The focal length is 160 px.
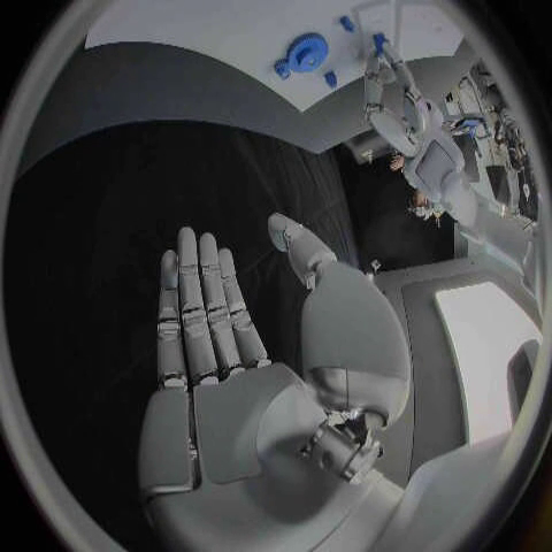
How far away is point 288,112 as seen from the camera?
274 mm

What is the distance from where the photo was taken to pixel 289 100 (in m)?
0.235

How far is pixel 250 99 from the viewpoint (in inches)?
7.90

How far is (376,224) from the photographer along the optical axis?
2220 mm

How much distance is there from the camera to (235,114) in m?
0.222

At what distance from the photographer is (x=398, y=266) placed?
7.539 feet

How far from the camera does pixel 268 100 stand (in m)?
0.219

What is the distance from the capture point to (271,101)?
8.87 inches
